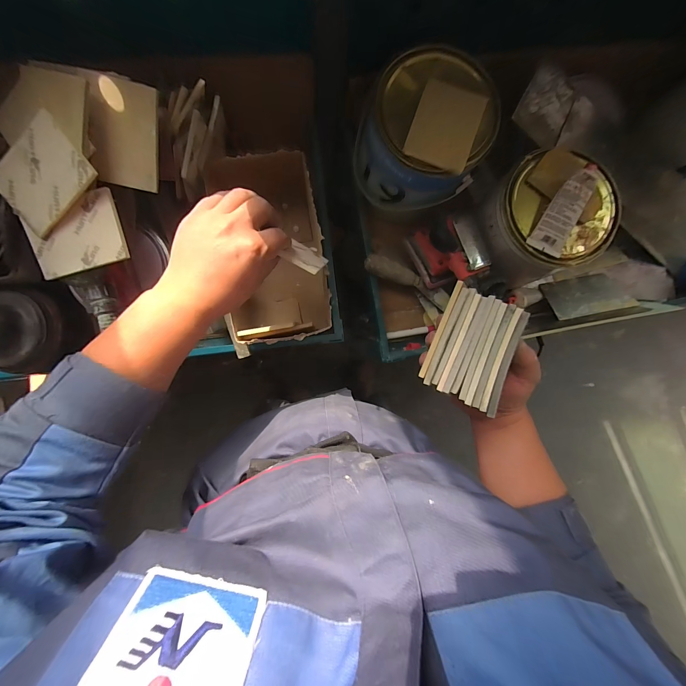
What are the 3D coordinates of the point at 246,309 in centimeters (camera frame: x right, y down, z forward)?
(-15.2, -5.4, 48.9)

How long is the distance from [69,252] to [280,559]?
1.236ft

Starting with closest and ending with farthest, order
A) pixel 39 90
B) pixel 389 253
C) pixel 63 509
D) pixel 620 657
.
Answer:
pixel 620 657 → pixel 63 509 → pixel 39 90 → pixel 389 253

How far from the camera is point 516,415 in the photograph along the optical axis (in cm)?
34.8

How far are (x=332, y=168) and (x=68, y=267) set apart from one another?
559 mm

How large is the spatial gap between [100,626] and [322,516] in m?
0.116

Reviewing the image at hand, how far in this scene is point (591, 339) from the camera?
1.424 meters

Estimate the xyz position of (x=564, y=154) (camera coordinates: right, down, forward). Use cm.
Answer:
(29.1, -24.8, 40.6)

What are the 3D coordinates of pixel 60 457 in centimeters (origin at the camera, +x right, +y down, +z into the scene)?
(-20.5, 8.3, 22.5)

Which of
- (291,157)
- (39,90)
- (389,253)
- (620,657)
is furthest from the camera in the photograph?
(389,253)

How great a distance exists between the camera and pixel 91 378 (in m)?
0.237

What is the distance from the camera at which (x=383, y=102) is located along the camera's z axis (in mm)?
367

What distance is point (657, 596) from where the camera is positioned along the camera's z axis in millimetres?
1312

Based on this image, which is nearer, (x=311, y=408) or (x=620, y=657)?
(x=620, y=657)

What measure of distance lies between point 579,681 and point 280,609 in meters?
0.143

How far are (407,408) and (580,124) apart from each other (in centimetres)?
98.6

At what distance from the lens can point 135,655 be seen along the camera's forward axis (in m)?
0.133

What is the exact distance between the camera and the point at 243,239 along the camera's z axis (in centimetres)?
26.1

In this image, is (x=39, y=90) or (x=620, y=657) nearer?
(x=620, y=657)

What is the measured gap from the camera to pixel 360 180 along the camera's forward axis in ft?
1.526

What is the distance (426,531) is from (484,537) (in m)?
0.035

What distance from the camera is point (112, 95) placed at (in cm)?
31.4

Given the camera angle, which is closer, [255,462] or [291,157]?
[255,462]
